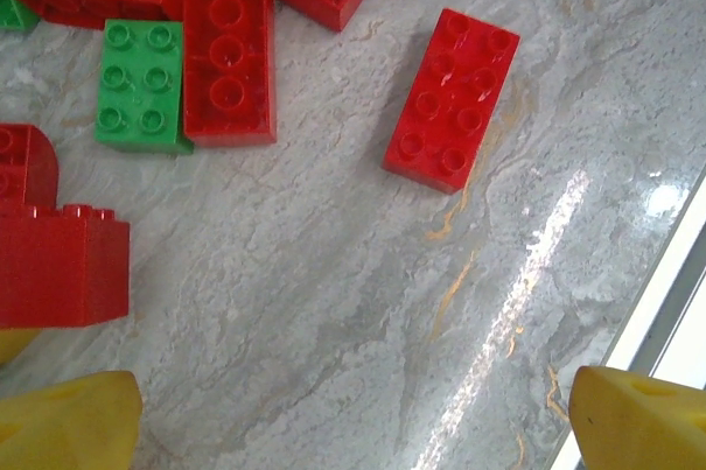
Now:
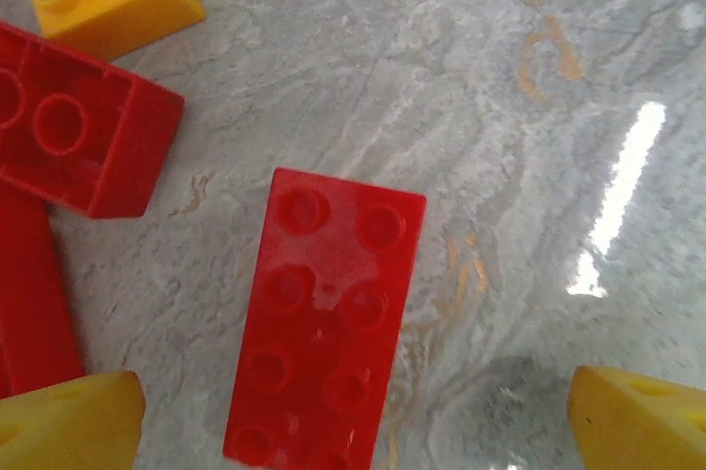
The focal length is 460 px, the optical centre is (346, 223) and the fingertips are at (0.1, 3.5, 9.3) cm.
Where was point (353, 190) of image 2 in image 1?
[483, 26]
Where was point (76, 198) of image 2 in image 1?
out of view
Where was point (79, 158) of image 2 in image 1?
out of view
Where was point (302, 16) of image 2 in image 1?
out of view
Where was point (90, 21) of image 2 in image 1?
out of view
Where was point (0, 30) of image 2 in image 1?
out of view
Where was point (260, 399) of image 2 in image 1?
[421, 118]
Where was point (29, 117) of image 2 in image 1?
out of view
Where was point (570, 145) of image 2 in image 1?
[583, 42]
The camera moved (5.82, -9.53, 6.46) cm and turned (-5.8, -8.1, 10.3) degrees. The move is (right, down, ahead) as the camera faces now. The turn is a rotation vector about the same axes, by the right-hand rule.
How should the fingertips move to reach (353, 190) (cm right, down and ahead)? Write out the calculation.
Same point in image 1: (483, 26)
Lens distortion: small
Without the rotation = (483, 26) rotated by (5.8, 8.1, -10.3) degrees = (520, -74)
Disparity in y = -74 - 190 = -264 px
Pixels from centre = -74 - 223 = -297 px
Depth = (focal length * move down - pixels from centre * move ahead) / disparity = (460 * (-9.53) - (-297) * 6.46) / (-264) = (-4383.8 - (-1918.62)) / (-264) = -2465.18 / (-264) = 9.3 cm
Right of the camera = (x - centre x) * depth / focal length = (353 - 346) * 9.3 / 460 = 0.1 cm
Down from the camera = (y - centre y) * depth / focal length = (190 - 223) * 9.3 / 460 = -0.7 cm
Offset = (right, down, depth) - fingertips = (0.1, -0.7, 9.3) - (0.1, 3.5, 9.3) = (0.0, -4.2, 0.0) cm
Would the fingertips close on that exact spot? no
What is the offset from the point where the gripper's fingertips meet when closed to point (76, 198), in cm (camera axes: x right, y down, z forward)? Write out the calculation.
Same point in image 1: out of view, so can't triangulate
Depth ~ 9.7 cm
Right of the camera = (x - centre x) * depth / focal length = (76 - 346) * 9.7 / 460 = -5.7 cm
Down from the camera = (y - centre y) * depth / focal length = (198 - 223) * 9.7 / 460 = -0.5 cm
Offset = (right, down, depth) - fingertips = (-5.7, -0.5, 9.7) - (0.1, 3.5, 9.3) = (-5.8, -4.0, 0.4) cm
Would the fingertips close on that exact spot? no
